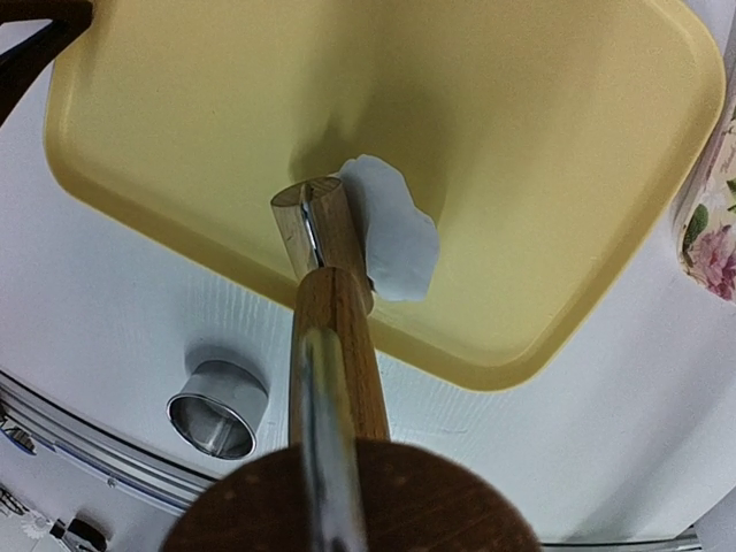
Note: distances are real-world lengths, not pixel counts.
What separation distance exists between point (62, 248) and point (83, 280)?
0.026m

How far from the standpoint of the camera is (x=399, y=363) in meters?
0.219

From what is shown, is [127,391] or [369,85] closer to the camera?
[369,85]

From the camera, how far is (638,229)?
161mm

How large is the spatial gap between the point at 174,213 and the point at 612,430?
31.3 cm

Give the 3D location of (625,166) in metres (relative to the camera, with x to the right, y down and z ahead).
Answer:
(0.124, -0.052, 0.151)

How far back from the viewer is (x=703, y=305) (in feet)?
0.573

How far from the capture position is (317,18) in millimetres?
142

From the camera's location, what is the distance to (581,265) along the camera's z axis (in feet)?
0.581

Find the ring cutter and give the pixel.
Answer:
[217, 409]

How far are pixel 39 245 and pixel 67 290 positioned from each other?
3.9 centimetres

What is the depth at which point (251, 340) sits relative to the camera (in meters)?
0.226

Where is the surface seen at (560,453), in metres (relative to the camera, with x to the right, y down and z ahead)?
(0.145, 0.128, 0.242)

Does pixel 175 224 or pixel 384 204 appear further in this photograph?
pixel 175 224

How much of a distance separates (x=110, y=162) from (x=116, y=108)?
1.22 inches

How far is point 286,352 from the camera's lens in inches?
8.88

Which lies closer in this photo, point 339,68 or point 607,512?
point 339,68

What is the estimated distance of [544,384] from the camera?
0.701 feet
